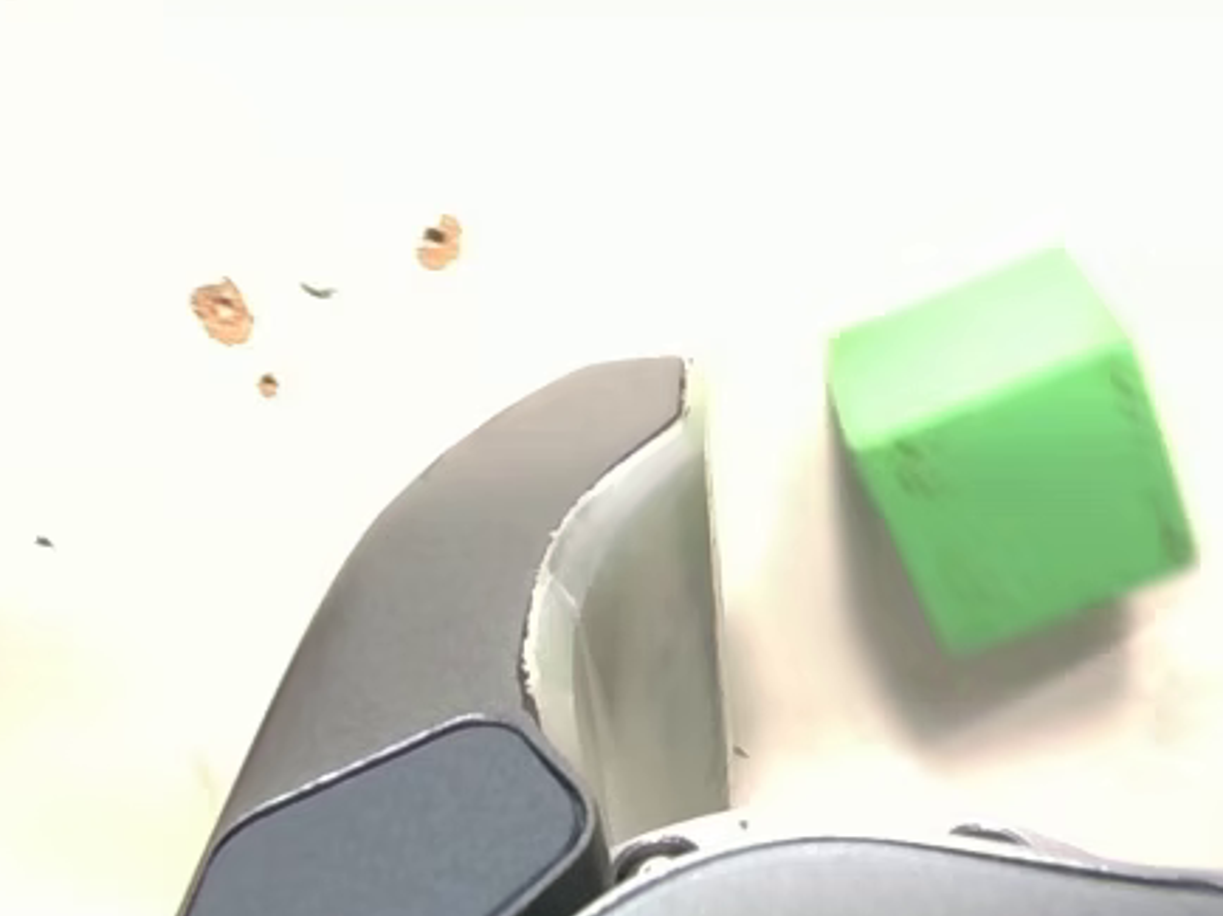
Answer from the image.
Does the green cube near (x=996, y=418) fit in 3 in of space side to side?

yes

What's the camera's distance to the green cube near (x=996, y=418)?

That's 14.9 cm.

